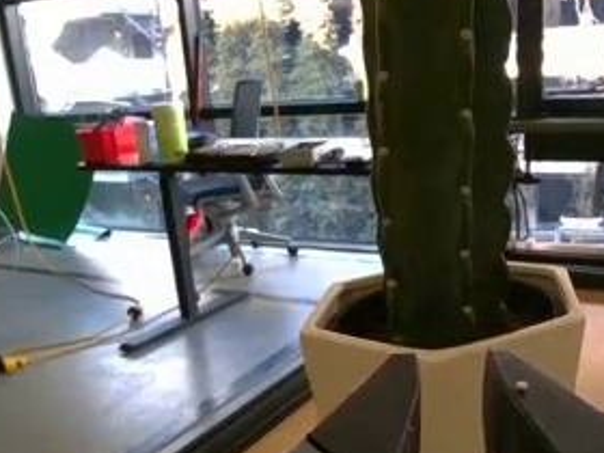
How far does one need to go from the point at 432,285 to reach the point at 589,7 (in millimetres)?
2478

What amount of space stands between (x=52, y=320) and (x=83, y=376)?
0.636 metres

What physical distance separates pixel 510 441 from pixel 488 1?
233 millimetres

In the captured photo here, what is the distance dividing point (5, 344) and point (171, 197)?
0.932 meters

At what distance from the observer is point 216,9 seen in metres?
3.565

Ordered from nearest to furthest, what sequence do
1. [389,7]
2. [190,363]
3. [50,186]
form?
[389,7]
[190,363]
[50,186]

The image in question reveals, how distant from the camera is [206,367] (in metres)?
2.485

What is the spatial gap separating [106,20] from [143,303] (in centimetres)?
167.3

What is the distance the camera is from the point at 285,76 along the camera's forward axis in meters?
3.446

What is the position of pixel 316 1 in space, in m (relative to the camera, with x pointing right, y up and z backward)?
(0.077, 1.032, -3.272)

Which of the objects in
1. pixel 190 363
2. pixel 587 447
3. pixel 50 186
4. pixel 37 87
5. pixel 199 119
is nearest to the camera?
pixel 587 447

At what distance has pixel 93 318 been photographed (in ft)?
10.038

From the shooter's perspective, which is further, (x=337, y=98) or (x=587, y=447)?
(x=337, y=98)

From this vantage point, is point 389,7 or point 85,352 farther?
point 85,352

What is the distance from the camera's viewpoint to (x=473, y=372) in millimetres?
287

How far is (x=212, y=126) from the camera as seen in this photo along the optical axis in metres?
3.615

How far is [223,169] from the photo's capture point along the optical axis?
2.290m

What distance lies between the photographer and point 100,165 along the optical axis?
263.4 centimetres

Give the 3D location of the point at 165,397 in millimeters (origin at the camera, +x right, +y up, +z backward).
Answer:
(-430, -552, -2285)

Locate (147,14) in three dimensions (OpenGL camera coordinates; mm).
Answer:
(-780, 1096, -3800)

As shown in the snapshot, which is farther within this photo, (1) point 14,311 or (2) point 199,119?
(2) point 199,119

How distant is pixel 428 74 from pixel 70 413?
7.332 ft

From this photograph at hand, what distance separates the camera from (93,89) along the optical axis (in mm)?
4136
